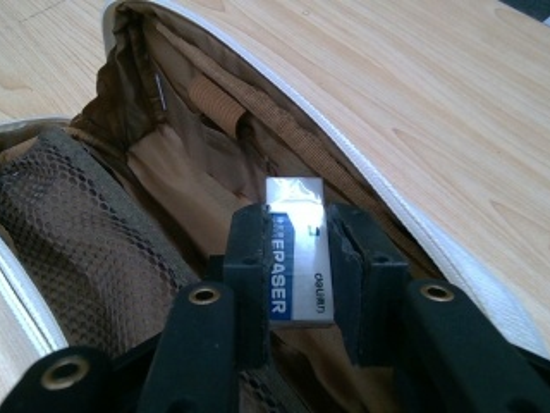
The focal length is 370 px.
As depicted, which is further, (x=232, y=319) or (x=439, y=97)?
(x=439, y=97)

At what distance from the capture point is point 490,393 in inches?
1.88

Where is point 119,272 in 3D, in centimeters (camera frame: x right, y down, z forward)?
(-6.2, 2.6, 14.7)

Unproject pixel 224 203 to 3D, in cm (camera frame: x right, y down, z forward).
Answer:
(-2.9, -0.1, 21.1)

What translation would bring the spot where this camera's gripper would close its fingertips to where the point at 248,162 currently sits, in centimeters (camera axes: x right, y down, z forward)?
(-1.8, -2.6, 5.5)

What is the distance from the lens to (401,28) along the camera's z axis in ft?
1.01

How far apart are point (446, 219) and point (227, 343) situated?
20.3 cm

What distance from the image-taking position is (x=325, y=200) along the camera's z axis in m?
0.11

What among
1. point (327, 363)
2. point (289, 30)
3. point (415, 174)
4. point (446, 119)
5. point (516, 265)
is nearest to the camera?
point (327, 363)

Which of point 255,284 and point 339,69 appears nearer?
point 255,284

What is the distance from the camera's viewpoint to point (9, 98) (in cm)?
25.5

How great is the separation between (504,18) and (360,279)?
1.144 ft

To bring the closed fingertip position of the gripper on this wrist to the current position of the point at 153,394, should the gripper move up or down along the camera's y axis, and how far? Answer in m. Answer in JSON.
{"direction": "down", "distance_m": 0.018}

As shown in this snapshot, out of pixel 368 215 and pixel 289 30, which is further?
pixel 289 30

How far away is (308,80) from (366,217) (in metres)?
0.21

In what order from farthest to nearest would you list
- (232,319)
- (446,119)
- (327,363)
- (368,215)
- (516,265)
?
(446,119) > (516,265) > (327,363) > (368,215) > (232,319)

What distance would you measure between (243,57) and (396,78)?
0.657 ft

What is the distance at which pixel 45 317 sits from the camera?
0.11 meters

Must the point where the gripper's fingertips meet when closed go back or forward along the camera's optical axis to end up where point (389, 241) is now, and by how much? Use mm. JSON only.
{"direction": "back", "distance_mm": 33}

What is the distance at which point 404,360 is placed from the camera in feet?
0.23

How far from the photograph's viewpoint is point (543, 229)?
227mm

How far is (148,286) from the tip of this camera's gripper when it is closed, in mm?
70

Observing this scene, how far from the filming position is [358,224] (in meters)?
0.09

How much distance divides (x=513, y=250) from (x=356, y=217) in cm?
17.5

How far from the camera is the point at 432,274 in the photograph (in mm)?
88

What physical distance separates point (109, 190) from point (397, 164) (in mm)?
175

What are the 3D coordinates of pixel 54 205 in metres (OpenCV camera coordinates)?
(-0.094, 0.000, 0.155)
